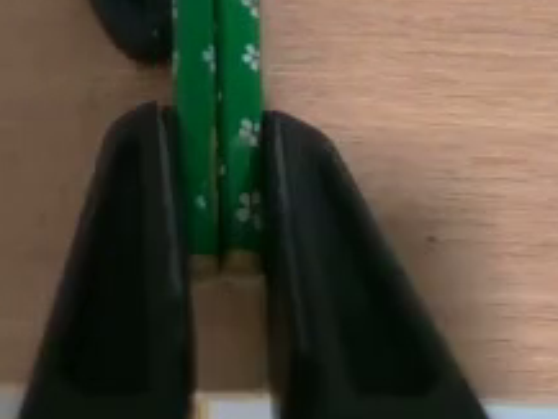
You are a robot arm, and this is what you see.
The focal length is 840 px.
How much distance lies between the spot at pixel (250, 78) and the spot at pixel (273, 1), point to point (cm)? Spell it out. Four centimetres
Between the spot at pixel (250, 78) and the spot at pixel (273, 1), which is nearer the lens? The spot at pixel (250, 78)
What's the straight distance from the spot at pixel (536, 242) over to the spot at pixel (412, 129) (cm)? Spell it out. Three centimetres
